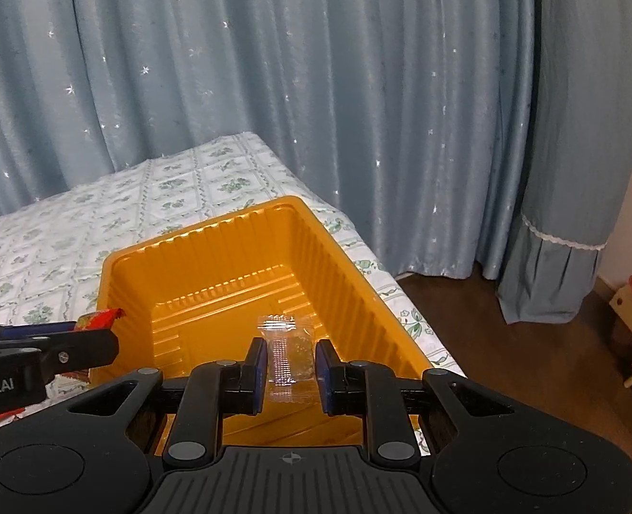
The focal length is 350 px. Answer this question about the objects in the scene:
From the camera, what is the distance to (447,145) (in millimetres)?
1080

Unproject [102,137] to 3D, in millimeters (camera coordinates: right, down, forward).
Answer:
(-477, -274, 672)

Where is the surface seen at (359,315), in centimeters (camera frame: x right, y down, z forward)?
(3.1, 4.2, 25.2)

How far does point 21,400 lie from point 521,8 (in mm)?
1266

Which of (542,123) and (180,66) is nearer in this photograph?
(180,66)

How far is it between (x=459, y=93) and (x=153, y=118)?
880 mm

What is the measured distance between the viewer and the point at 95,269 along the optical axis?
0.410m

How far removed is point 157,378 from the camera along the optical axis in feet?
0.271

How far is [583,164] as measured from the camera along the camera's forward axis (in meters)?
0.801

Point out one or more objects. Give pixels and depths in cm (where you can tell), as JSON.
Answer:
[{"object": "empty orange tray", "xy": [216, 237], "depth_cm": 35.2}, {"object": "wooden floor", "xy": [531, 338], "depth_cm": 115.1}, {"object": "red packet", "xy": [99, 317]}, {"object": "clear candy packet", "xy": [287, 352]}]

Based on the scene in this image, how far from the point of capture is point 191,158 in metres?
0.685

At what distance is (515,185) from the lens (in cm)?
109.0

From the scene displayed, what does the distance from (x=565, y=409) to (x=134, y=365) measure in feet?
4.136

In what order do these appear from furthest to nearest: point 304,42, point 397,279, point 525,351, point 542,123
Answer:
point 397,279 > point 525,351 > point 542,123 > point 304,42

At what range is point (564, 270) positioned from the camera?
1.023 m

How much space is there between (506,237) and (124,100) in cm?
130.4

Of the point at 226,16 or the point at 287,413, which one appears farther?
the point at 226,16

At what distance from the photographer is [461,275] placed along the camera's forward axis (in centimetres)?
137.9
